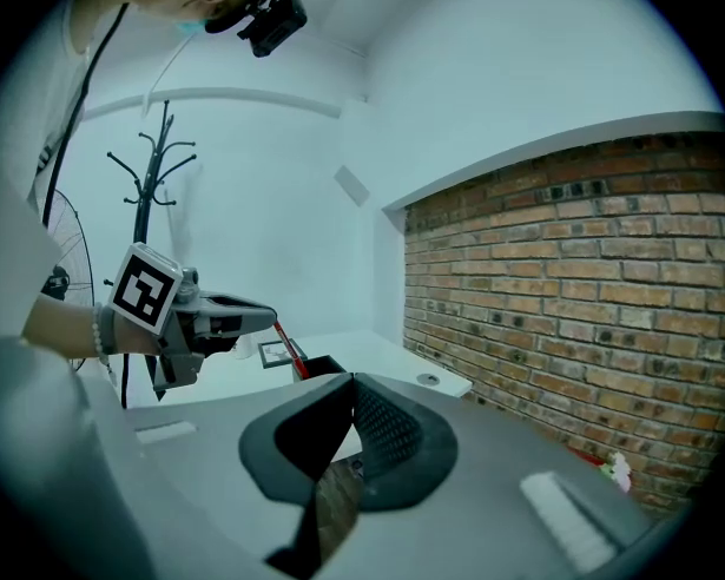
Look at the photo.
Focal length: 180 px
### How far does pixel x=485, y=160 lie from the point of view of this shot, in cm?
39.4 cm

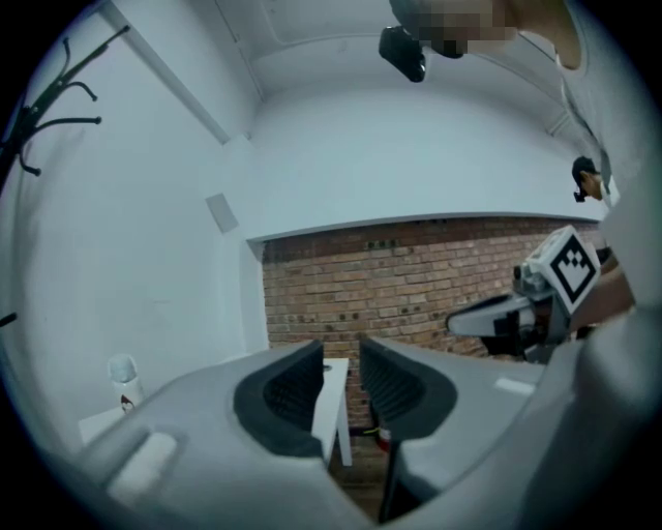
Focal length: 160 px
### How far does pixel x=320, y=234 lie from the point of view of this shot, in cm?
89.8 cm

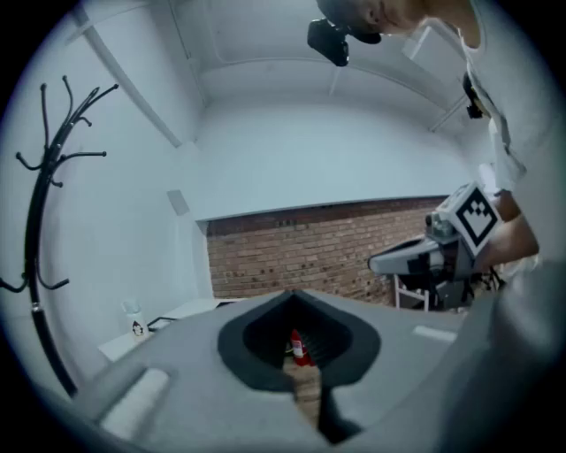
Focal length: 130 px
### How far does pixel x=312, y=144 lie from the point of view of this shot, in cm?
108.2 cm

